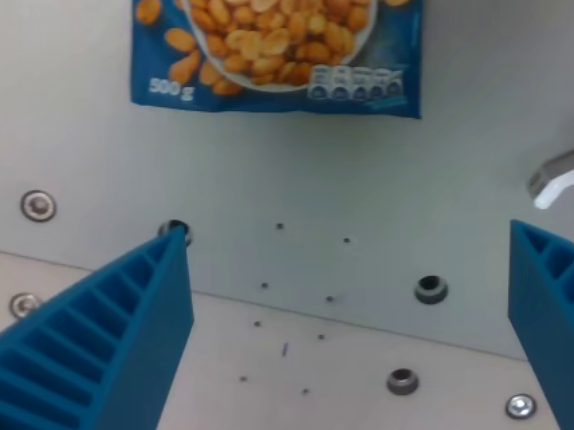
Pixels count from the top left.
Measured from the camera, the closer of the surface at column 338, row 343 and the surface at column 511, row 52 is the surface at column 511, row 52.
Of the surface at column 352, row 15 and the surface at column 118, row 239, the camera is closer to the surface at column 352, row 15.
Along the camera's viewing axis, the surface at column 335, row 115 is 0.403 metres out.
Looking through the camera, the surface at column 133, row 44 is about 0.379 metres away.
